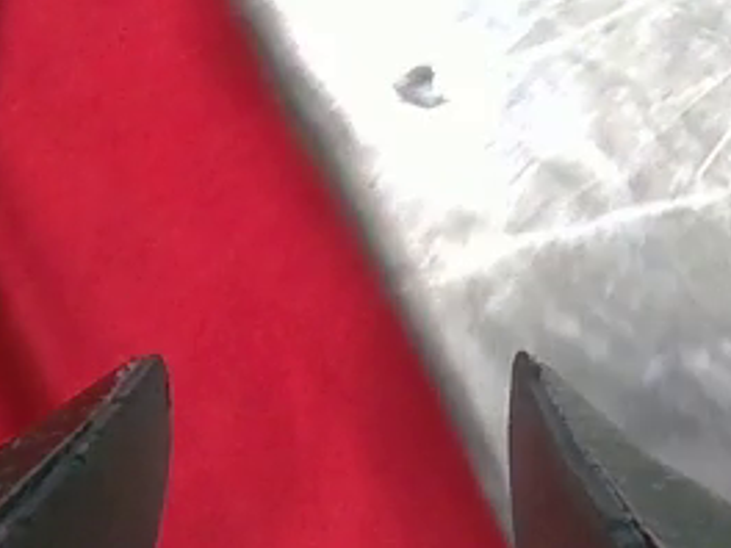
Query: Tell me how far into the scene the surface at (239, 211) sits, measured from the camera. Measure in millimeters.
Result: Roughly 186 millimeters.
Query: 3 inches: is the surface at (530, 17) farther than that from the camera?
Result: Yes.
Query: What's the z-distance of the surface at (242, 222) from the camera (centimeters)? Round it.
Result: Roughly 19 centimeters.
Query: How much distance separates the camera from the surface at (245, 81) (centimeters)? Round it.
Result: Roughly 18 centimeters.
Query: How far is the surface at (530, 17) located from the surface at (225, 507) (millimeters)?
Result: Roughly 109 millimeters.
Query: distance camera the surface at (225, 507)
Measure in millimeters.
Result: Roughly 211 millimeters.
